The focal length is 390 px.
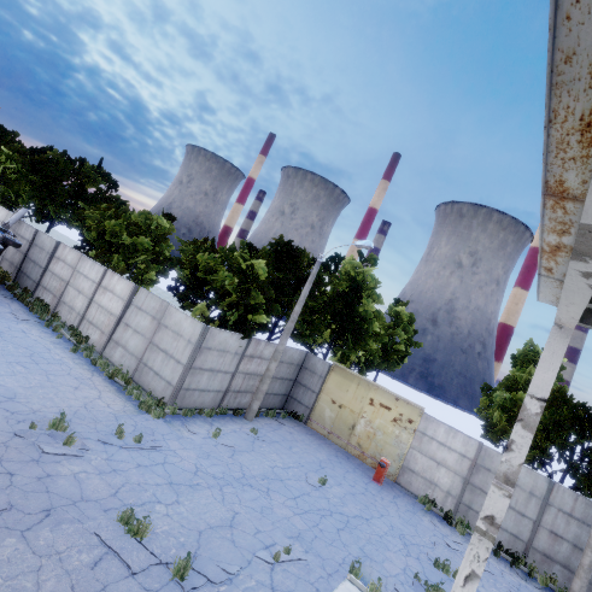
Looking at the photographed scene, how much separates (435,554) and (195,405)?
11.1m

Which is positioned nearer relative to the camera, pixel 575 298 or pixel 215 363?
pixel 575 298

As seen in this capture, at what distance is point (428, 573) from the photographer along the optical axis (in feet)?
40.8

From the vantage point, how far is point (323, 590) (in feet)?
32.2

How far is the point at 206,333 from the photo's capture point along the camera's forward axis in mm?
16864

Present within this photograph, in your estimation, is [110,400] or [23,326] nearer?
[110,400]

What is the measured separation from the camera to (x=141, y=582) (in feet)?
26.4

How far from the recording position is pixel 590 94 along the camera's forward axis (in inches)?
83.2

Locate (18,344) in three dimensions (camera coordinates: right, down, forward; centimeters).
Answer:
(-1127, 193, 1706)

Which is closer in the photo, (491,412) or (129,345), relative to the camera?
(129,345)

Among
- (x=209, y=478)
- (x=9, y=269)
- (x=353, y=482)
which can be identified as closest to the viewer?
(x=209, y=478)

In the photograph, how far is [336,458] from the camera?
1928 cm

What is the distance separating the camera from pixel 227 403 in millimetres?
19525

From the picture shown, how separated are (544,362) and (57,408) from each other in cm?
1392

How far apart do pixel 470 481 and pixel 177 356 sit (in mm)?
14344

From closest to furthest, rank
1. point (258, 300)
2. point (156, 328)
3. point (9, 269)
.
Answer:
point (156, 328), point (258, 300), point (9, 269)

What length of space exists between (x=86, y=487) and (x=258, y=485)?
18.0ft

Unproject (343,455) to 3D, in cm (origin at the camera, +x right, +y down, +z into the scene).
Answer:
(251, 818, 2016)

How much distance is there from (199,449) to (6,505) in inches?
255

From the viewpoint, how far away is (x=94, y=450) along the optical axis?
38.7ft

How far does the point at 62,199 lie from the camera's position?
3191 cm

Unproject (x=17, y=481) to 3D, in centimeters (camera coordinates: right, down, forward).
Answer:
(-615, 412, 943)

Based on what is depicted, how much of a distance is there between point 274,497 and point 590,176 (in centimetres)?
1324
